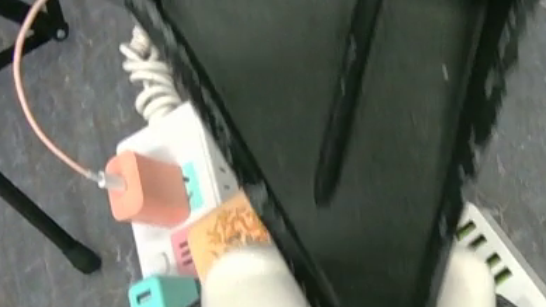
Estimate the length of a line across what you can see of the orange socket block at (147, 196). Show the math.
True size: about 4.2 cm
Edge pixels: (147, 157), (147, 223)
Size in the image = 223 - 157 = 66 px
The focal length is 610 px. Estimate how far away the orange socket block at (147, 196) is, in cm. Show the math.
Distance from the camera = focal length * true size / size in the image = 610 * 4.2 / 66 = 38.8 cm
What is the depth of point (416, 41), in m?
0.099
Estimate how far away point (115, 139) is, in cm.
49.1
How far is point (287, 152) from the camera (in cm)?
10.1
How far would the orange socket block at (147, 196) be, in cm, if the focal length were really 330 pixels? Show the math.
Distance from the camera = focal length * true size / size in the image = 330 * 4.2 / 66 = 21.0 cm
